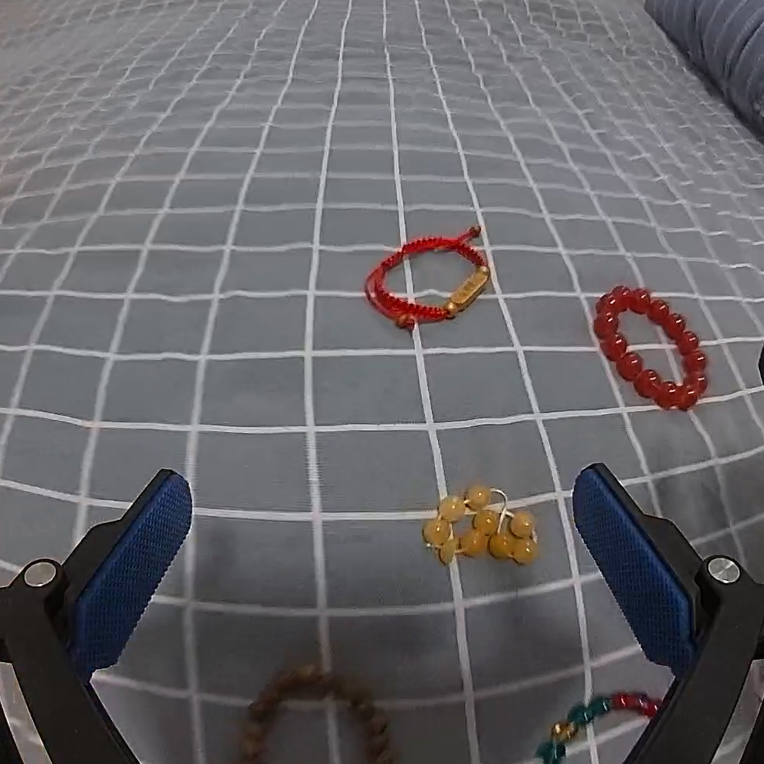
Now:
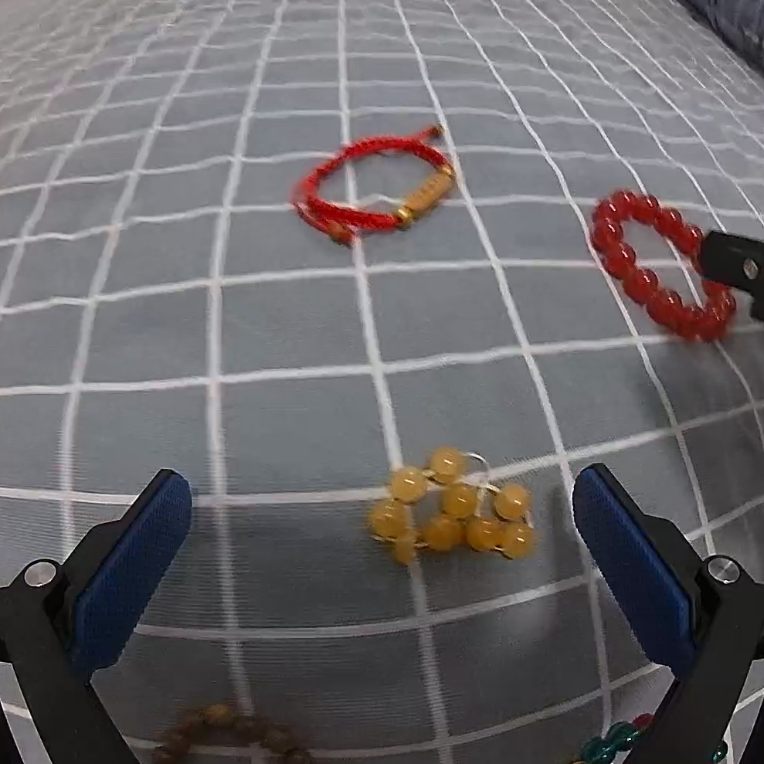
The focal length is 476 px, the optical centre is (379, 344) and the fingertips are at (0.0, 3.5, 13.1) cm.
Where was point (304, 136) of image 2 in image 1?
[369, 229]
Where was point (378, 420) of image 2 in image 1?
[431, 463]
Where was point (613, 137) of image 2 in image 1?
[621, 231]
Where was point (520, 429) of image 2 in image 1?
[530, 473]
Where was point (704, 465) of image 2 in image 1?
[669, 507]
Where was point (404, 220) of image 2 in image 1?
[451, 312]
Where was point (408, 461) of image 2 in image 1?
[451, 493]
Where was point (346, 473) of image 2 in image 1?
[407, 500]
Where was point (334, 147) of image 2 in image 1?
[393, 241]
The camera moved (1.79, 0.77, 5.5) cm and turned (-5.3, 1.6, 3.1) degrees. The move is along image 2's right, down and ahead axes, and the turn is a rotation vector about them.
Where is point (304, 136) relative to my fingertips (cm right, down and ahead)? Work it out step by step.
Same point in image 1: (369, 229)
Lens distortion: too large to triangulate
Depth by eye ≈ 20.8 cm
Right of the camera ≈ -3.5 cm
Down from the camera ≈ -9.9 cm
From the fingertips = (right, down, depth) - fingertips = (-3.5, -9.9, 20.8) - (0.0, 3.5, 13.1) = (-3.5, -13.4, 7.7) cm
Between the fingers? no
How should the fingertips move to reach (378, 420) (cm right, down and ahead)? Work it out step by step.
Same point in image 1: (431, 463)
Lens distortion: small
Corrected for the turn = (431, 463) rotated by (5.3, -1.6, -3.1) degrees = (422, 414)
Disparity in x = 422 - 378 = 44 px
Pixels from centre = 422 - 379 = 43 px
Depth = (focal length · move right - pixels from centre · move ahead) / disparity = (476 · 1.79 - 43 · 5.5) / 44 = (852.04 - 236.5) / 44 = 615.54 / 44 = 14.0 cm
Right of the camera = (x - centre x) · depth / focal length = (378 - 379) · 14.0 / 476 = 0.0 cm
Down from the camera = (y - centre y) · depth / focal length = (420 - 344) · 14.0 / 476 = 2.2 cm
From the fingertips = (right, down, depth) - fingertips = (0.0, 2.2, 14.0) - (0.0, 3.5, 13.1) = (0.0, -1.3, 0.9) cm
Between the fingers? maybe
